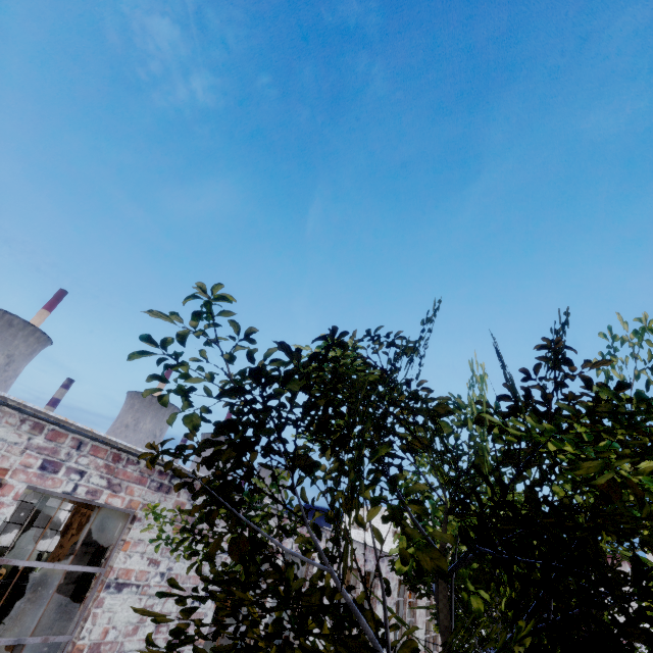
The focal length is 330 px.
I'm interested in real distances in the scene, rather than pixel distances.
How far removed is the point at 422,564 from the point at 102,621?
5156mm

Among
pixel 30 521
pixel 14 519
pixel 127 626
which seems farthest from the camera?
pixel 14 519

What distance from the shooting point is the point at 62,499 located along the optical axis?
8242 mm

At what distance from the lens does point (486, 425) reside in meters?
3.32

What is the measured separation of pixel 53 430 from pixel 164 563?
3077mm

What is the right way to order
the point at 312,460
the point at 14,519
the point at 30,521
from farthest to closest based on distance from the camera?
the point at 14,519, the point at 30,521, the point at 312,460

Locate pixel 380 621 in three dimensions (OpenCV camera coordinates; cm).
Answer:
(57, 315, 349)

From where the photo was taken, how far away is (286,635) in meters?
18.2

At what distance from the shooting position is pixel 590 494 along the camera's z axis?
3.28 meters

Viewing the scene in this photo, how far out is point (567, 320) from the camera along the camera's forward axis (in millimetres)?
3219

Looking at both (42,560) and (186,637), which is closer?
(186,637)

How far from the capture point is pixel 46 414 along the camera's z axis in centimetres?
2222

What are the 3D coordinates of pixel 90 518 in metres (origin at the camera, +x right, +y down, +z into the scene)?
(-5.23, 4.26, 7.23)

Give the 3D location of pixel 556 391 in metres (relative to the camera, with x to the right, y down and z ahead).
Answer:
(2.38, 0.67, 3.38)

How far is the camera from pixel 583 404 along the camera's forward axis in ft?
9.68

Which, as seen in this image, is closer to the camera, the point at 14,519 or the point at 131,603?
the point at 131,603

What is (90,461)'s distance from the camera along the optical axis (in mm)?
4828

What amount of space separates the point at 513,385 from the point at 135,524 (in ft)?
19.8

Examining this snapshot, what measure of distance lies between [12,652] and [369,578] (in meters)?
18.1

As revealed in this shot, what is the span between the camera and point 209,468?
204 cm

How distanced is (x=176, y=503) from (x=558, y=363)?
252 inches

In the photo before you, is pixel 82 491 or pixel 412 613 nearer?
pixel 82 491

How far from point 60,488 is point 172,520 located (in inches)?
61.9
